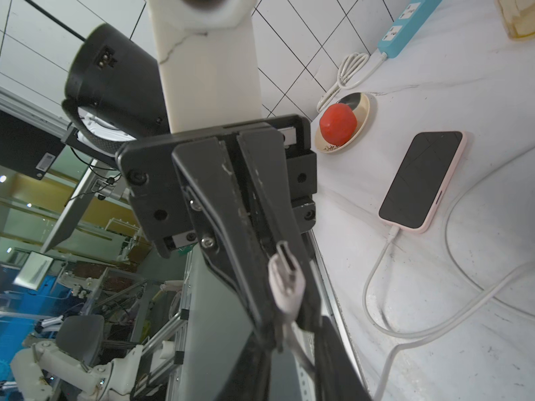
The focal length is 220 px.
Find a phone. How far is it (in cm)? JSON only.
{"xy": [432, 157], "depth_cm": 33.1}
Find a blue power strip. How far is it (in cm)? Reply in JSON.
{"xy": [401, 39], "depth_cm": 49.1}
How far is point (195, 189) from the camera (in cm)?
8.7
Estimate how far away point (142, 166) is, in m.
0.097
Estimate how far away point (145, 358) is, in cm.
78.5
